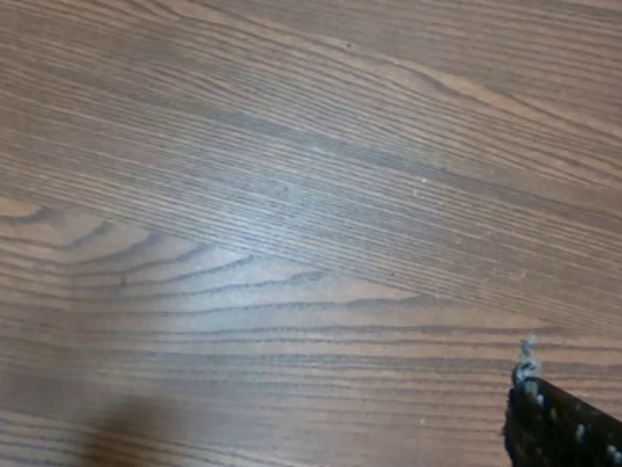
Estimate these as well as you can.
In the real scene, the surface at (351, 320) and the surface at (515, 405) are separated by 0.26 m, point to point.
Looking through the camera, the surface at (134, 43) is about 0.34 m away.
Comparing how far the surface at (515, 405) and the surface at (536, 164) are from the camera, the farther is the surface at (536, 164).
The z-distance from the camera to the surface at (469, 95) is 0.40 m.
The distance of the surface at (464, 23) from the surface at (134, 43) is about 0.24 m.
